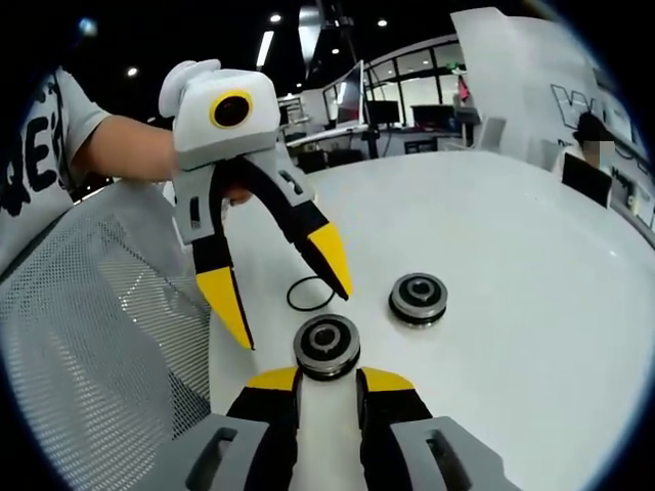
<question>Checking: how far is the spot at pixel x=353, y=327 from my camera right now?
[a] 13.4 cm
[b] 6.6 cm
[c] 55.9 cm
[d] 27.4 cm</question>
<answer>a</answer>
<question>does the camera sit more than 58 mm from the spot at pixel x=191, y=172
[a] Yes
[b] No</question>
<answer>a</answer>
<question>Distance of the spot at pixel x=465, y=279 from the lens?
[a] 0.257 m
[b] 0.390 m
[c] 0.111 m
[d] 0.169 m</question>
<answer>d</answer>
